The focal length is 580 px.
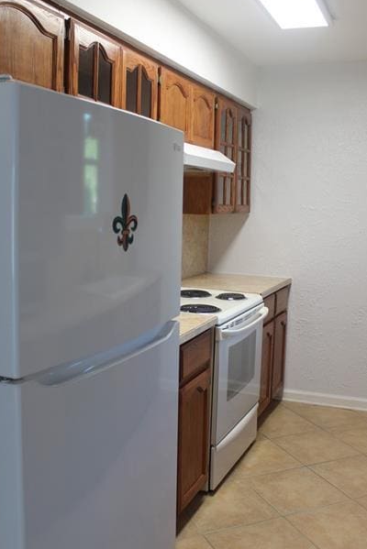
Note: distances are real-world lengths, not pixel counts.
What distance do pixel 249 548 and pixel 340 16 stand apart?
8.26 feet

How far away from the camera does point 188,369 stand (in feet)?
7.90

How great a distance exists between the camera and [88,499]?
1.35 metres

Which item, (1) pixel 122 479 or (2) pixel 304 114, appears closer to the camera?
(1) pixel 122 479

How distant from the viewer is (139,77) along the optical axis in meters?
2.46

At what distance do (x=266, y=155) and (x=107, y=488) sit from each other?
124 inches

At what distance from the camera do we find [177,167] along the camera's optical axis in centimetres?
169

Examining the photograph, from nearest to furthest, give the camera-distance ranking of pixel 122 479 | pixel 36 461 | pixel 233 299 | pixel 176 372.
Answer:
pixel 36 461
pixel 122 479
pixel 176 372
pixel 233 299

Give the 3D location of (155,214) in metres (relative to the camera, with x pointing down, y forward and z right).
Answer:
(-0.16, 1.55, -0.07)

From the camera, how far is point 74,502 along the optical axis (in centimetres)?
131

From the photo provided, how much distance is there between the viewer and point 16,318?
111 cm

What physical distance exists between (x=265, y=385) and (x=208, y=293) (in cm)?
77

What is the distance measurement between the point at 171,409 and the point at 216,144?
6.84 ft

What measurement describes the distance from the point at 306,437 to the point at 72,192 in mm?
2787

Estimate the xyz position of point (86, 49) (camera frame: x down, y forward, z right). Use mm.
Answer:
(-792, 2062, -341)

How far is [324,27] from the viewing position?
307 centimetres

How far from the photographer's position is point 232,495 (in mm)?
2829

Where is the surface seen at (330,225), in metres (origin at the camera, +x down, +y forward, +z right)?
(-0.34, 4.01, 1.02)

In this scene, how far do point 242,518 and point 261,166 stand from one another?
244 centimetres

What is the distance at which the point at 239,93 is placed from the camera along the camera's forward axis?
12.1 feet

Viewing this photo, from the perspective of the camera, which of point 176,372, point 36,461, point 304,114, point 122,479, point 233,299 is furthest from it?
point 304,114

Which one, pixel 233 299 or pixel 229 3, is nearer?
pixel 229 3

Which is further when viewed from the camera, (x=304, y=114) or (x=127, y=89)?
(x=304, y=114)
